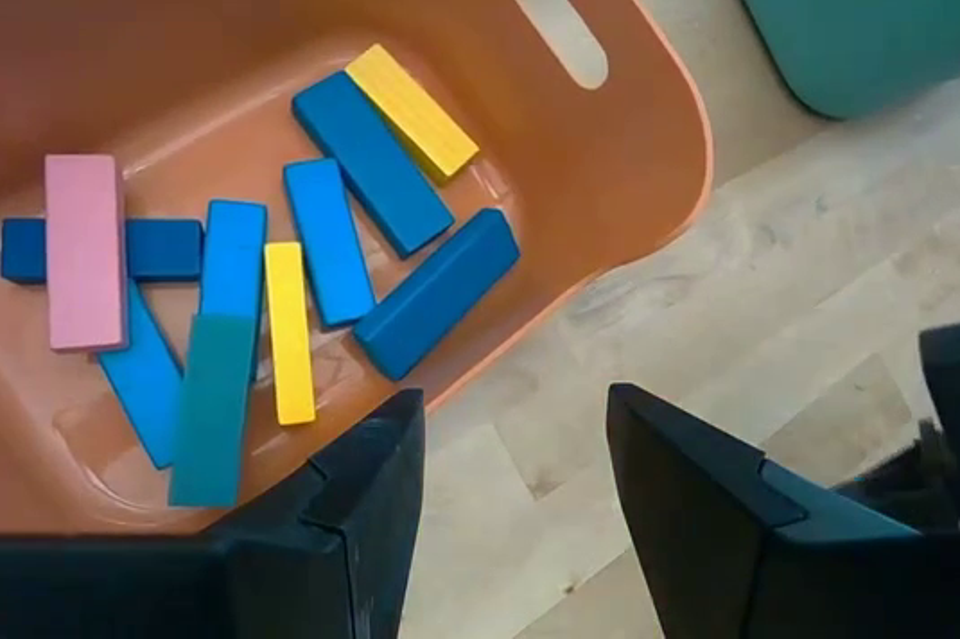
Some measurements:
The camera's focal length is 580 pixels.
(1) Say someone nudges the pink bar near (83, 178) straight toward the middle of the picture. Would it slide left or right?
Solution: right
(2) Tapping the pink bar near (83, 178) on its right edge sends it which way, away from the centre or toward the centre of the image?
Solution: away from the centre
